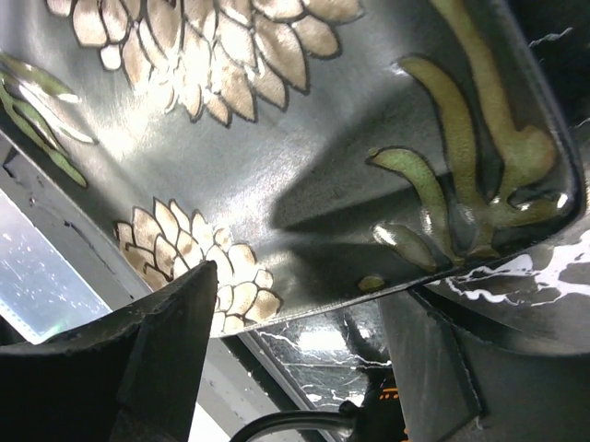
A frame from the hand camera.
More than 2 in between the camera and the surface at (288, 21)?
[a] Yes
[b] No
a

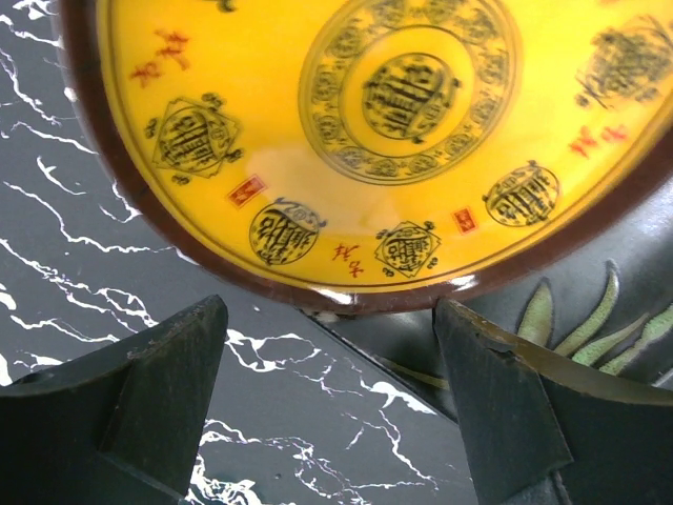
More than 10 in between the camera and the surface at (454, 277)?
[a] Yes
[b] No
b

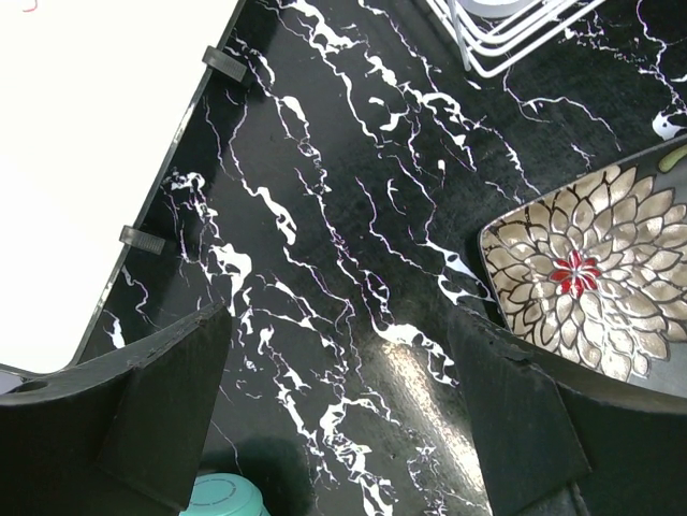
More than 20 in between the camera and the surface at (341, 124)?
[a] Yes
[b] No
b

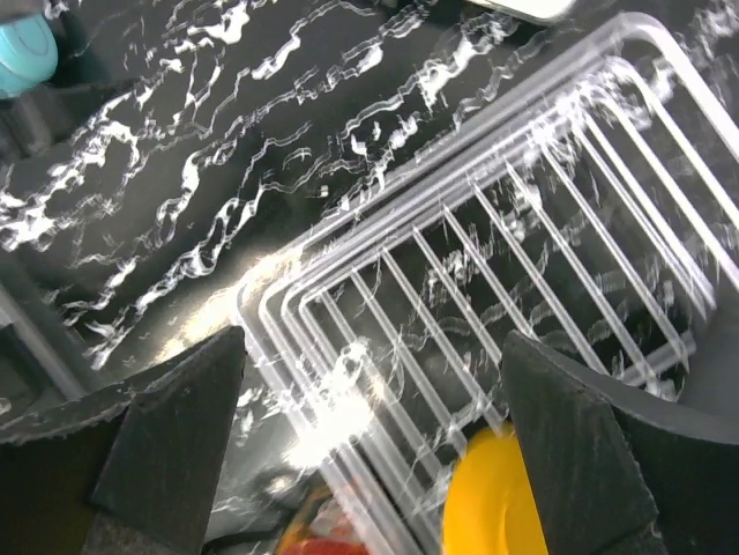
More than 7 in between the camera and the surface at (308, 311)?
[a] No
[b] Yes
b

